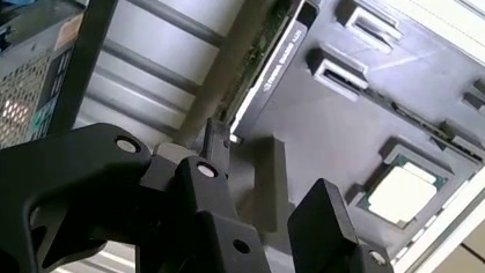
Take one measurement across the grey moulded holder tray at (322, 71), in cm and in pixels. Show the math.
True size ≈ 21.3 cm
Opposite edges: (220, 52), (456, 190)
Size in pixels = sqrt((456 - 220)^2 + (190 - 52)^2) = 273 px
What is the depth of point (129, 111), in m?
0.341
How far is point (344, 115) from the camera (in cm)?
33.3
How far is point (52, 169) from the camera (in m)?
0.086
